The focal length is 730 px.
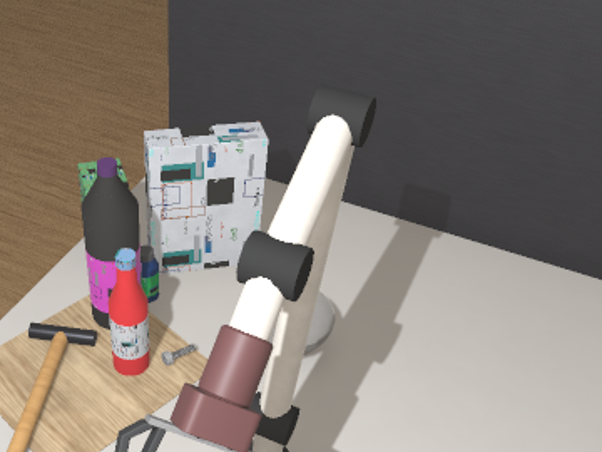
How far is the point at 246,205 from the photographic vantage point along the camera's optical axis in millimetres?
1302

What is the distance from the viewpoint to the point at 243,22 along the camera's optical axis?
1439mm

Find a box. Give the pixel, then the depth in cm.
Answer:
[203,193], 125.7 cm

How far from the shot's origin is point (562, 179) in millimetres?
1393

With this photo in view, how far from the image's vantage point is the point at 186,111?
63.24 inches

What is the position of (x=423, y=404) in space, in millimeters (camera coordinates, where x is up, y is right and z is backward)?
(-281, 192, -1179)

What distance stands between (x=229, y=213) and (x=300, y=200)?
0.59 meters

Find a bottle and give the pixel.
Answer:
[129,318]

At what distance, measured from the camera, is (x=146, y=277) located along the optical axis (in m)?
1.24

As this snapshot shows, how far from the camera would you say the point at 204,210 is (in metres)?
1.28

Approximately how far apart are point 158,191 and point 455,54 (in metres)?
0.57

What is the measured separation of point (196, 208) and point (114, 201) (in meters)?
0.22

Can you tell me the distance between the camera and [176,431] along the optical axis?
65.5 cm

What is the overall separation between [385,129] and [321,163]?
29.21 inches

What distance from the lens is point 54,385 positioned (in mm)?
1111

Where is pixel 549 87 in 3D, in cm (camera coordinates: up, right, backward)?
(23.1, 41.3, -131.0)
